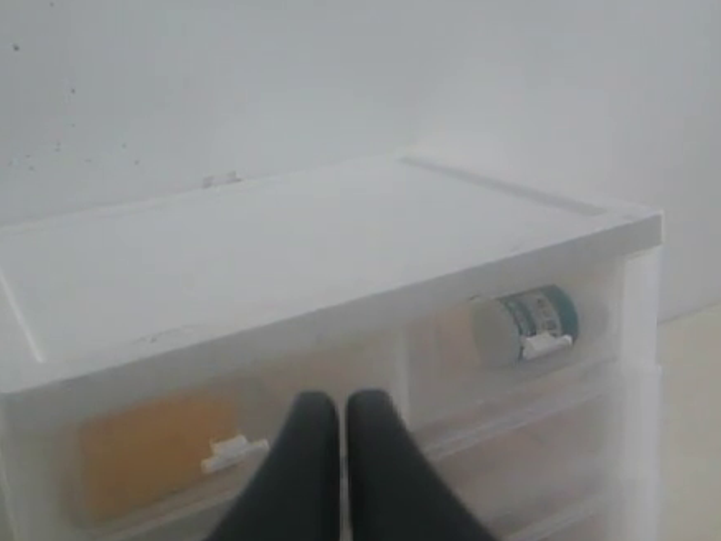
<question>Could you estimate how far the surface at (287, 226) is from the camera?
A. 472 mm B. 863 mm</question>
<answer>A</answer>
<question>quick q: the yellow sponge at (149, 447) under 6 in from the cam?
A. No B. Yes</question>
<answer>A</answer>
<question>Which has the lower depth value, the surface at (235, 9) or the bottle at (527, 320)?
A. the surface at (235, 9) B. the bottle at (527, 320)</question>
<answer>B</answer>
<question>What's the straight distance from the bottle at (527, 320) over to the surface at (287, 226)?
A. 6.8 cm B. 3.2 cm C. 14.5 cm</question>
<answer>C</answer>
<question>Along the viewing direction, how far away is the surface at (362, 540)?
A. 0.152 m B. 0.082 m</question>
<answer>B</answer>
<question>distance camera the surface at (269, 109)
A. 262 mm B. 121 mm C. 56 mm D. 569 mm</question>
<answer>D</answer>
